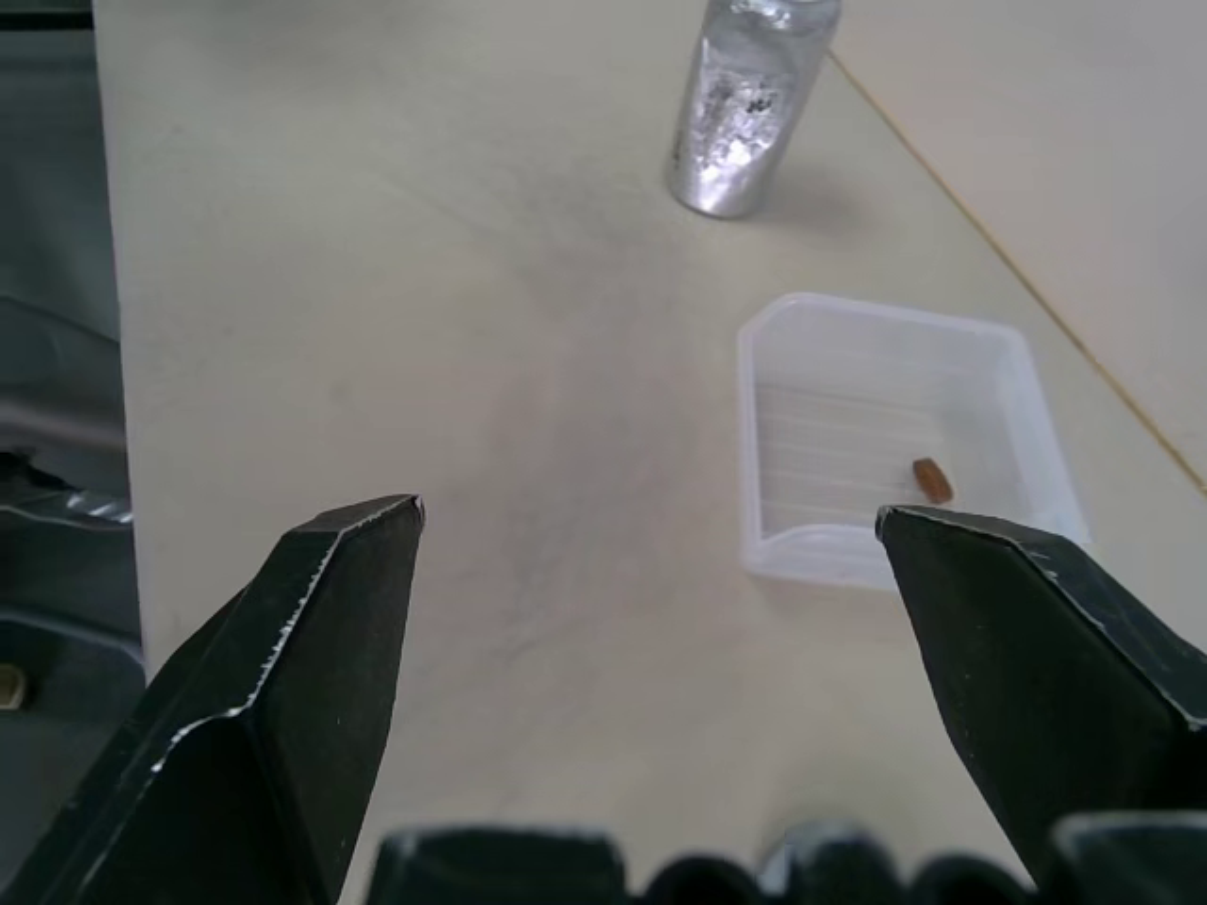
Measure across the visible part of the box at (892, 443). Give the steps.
Actual size ≈ 11.1 cm
Edges: (739, 447), (1056, 440)
Apparent size = sqrt((1056 - 739)^2 + (447 - 440)^2) = 317 px
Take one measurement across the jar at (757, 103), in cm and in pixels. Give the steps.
Actual size ≈ 5.0 cm
Edges: (687, 85), (800, 115)
Apparent size = sqrt((800 - 687)^2 + (115 - 85)^2) = 117 px
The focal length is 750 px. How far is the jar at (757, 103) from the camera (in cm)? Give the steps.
Depth = focal length * actual size / apparent size = 750 * 5.0 / 117 = 32.1 cm
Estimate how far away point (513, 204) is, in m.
0.335
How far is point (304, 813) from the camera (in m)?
0.064
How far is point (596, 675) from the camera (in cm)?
22.6
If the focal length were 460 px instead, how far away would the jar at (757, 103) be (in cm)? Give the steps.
Depth = focal length * actual size / apparent size = 460 * 5.0 / 117 = 19.7 cm
